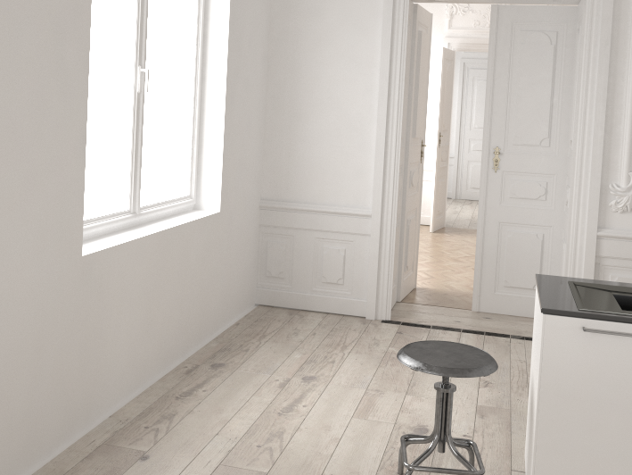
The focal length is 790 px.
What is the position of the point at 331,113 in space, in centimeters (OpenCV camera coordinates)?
(11, -92, 584)

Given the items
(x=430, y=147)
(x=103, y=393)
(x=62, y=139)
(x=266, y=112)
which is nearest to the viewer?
(x=62, y=139)

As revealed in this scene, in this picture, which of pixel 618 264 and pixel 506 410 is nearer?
pixel 506 410

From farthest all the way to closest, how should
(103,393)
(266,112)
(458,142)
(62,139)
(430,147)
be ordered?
1. (458,142)
2. (430,147)
3. (266,112)
4. (103,393)
5. (62,139)

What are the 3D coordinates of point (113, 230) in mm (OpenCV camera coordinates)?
(-1074, -36, 4180)

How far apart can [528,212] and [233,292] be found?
7.72 feet

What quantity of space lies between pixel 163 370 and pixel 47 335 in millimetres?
1307

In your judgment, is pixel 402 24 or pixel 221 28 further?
pixel 402 24

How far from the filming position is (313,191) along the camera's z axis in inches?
235

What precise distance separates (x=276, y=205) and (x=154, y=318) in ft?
6.10

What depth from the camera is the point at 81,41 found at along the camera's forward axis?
3305 mm

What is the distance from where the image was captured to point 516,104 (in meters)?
6.05

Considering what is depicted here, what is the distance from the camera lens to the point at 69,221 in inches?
134

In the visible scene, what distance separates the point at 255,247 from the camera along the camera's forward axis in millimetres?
6041

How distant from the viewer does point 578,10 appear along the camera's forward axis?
5776mm

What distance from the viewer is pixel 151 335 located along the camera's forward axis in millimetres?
4358

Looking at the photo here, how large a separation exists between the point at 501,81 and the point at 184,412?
11.7 feet

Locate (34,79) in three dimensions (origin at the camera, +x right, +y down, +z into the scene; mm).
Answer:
(-1101, -612, 3007)

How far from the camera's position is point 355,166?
585 cm

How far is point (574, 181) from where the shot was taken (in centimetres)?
550

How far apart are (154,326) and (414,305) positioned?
266cm

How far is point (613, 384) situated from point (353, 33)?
11.9ft

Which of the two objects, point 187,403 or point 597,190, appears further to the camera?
point 597,190
